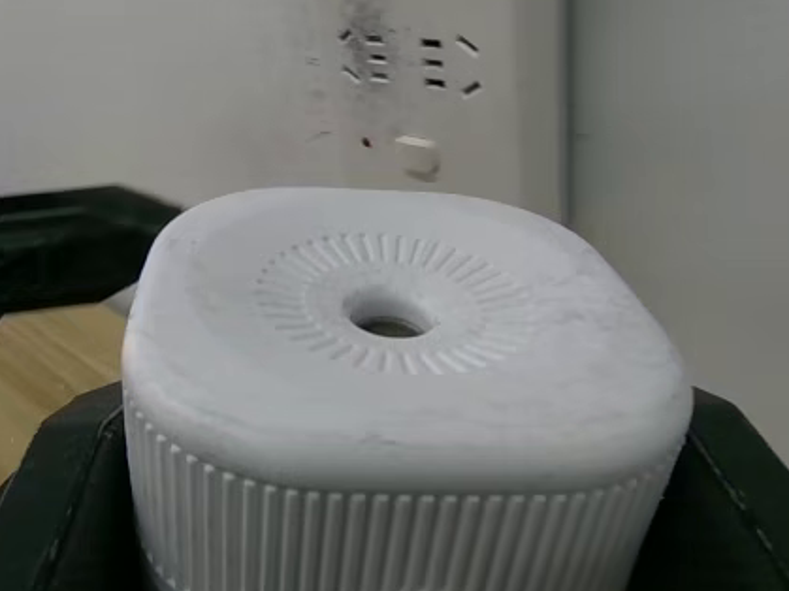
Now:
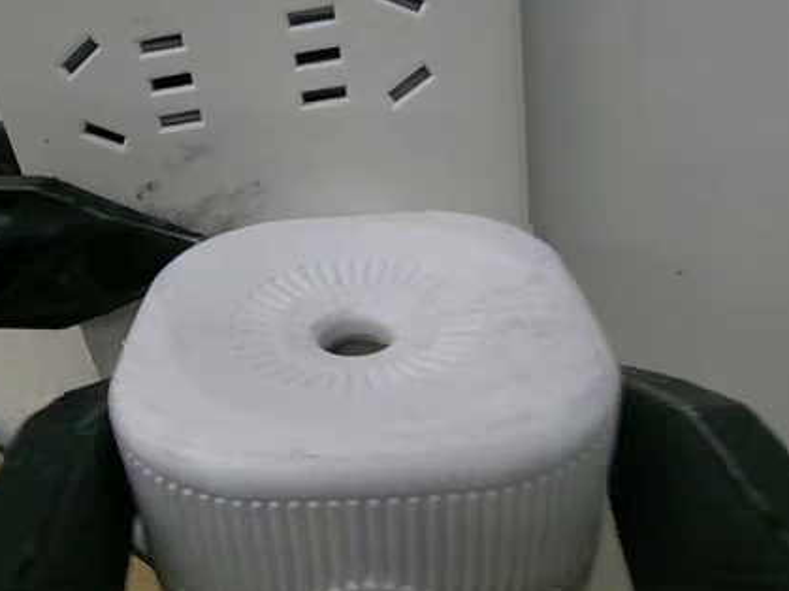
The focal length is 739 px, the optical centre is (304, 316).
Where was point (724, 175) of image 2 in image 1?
out of view
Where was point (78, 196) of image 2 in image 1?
moved
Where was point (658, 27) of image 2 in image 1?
out of view
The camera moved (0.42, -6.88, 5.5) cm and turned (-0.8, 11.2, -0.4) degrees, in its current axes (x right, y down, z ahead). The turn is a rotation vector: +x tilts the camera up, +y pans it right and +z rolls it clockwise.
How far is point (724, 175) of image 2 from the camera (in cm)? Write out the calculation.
In image 1: out of view, so can't triangulate
Depth by eye ≈ 13.9 cm
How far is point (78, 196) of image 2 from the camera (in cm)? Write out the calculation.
In image 1: it moved, so can't triangulate
Depth by eye ≈ 12.2 cm
